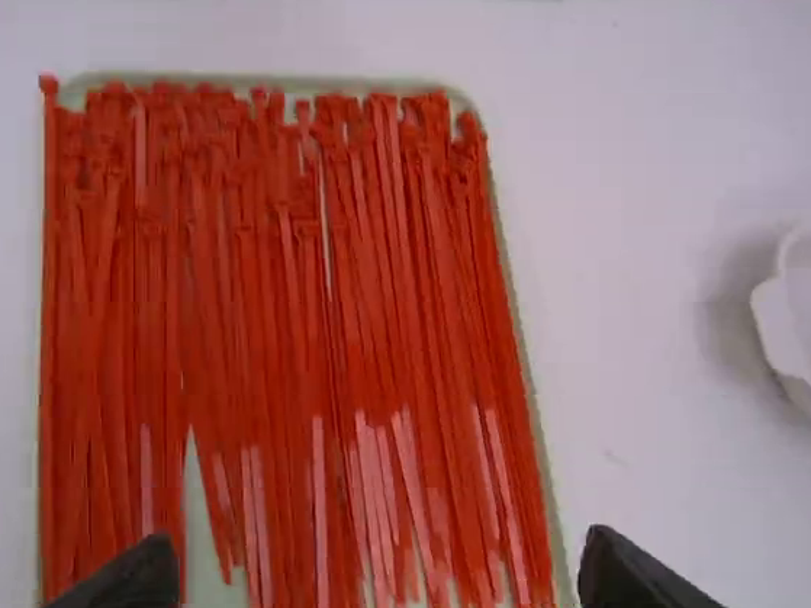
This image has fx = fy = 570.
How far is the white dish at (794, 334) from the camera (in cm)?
36.4
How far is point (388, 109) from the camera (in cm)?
36.1
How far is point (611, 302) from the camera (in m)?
0.368
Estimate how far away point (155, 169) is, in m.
0.322
